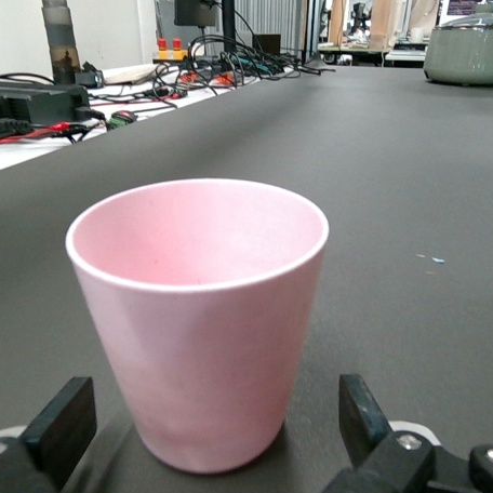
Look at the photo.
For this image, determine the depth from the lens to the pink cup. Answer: ~164 mm
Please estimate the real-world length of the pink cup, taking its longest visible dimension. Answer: ~98 mm
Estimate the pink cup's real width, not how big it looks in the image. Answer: ~64 mm
